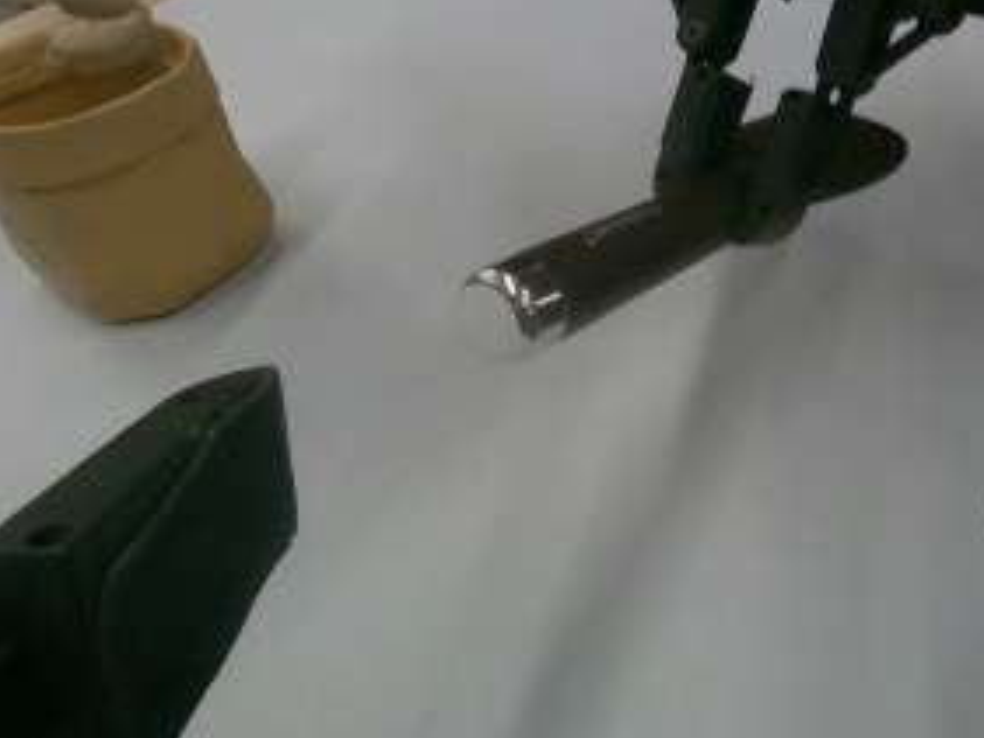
- Can you tell whether the tan cup is broader than 130 mm? (yes/no)
= No.
- What's the distance from my viewpoint to the tan cup in mm? Digits only.
= 232
